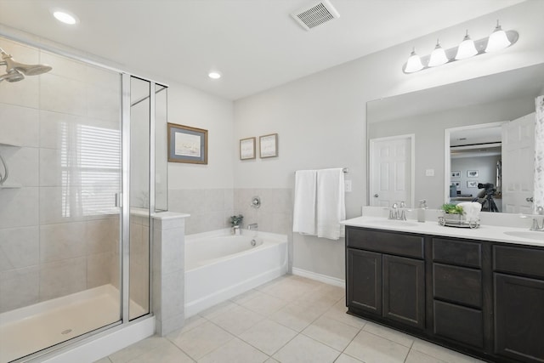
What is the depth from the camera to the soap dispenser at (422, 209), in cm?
223.8
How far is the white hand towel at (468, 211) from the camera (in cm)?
191.5
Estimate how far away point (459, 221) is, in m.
1.933
